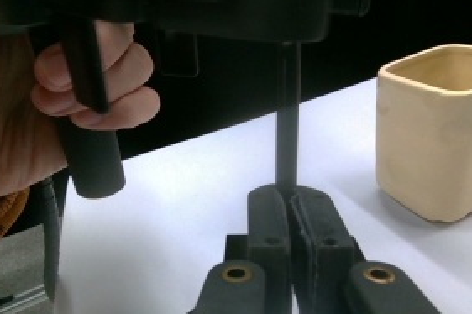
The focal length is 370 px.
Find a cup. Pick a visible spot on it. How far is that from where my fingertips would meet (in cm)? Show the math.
Where the fingertips would meet: pixel (281, 222), depth ≈ 11.2 cm
Cup: pixel (454, 106), depth ≈ 22.3 cm
Ahead = object depth − fingertip depth = 22.3 − 11.2 = 11.1 cm
Right of the fingertips ≈ 11.5 cm
Down from the fingertips ≈ -6.3 cm
Distance = √(ahead² + right² + down²) = √(11.1² + 11.5² + (-6.3)²) = 17.2 cm
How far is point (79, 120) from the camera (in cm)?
16.8
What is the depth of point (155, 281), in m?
0.291
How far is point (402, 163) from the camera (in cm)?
27.9
